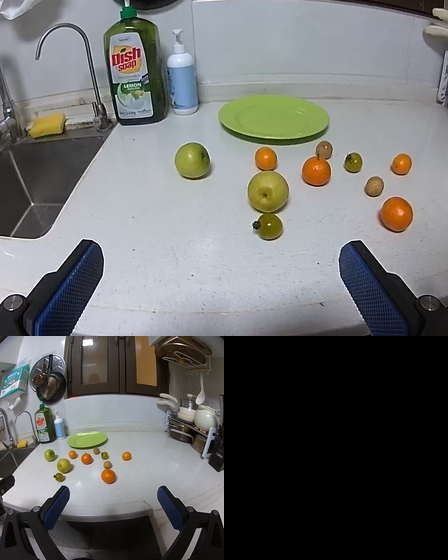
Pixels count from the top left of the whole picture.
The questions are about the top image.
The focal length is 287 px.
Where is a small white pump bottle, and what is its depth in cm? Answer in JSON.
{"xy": [181, 82], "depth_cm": 58.4}
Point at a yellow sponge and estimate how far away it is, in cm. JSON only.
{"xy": [48, 125], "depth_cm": 62.1}
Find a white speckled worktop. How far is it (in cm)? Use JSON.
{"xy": [177, 263], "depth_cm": 28.2}
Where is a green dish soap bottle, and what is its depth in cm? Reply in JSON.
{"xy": [134, 68], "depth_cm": 52.9}
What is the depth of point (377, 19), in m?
0.59
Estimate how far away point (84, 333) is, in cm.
20.7
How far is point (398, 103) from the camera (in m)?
0.67
